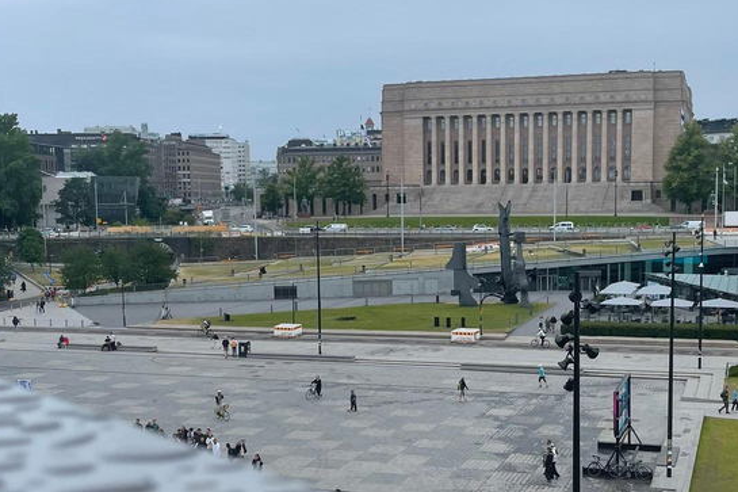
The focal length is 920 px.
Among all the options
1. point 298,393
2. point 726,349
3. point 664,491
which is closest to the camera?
point 664,491

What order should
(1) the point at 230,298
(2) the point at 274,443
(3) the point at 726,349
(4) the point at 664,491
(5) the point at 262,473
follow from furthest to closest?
(1) the point at 230,298 → (3) the point at 726,349 → (2) the point at 274,443 → (4) the point at 664,491 → (5) the point at 262,473

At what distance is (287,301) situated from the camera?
6418cm

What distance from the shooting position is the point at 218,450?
2493cm

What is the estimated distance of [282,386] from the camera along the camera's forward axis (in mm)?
36797

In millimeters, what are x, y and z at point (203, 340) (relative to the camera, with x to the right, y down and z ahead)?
(-8856, 5107, 50066)

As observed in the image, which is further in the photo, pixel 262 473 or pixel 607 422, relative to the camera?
pixel 607 422

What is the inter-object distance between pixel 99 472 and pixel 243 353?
41.5 meters

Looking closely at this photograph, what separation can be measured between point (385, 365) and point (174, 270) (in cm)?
3411

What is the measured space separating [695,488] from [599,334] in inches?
952

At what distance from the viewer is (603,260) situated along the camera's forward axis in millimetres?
66987

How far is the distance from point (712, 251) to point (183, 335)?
130 feet

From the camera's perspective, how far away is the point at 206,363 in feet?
140

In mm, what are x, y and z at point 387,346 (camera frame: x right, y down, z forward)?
(951, 5010, 46036)

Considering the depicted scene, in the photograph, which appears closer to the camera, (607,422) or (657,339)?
(607,422)

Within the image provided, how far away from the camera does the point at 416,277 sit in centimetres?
6531

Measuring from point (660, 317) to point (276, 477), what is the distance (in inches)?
1975

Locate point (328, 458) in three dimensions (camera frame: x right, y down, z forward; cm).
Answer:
(-114, 600, 2600)

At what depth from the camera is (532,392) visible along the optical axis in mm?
34344

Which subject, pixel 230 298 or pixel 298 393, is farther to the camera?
pixel 230 298

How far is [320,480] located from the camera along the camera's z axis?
23875 millimetres

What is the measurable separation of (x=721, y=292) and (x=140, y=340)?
110 ft

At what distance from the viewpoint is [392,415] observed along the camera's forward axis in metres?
31.3
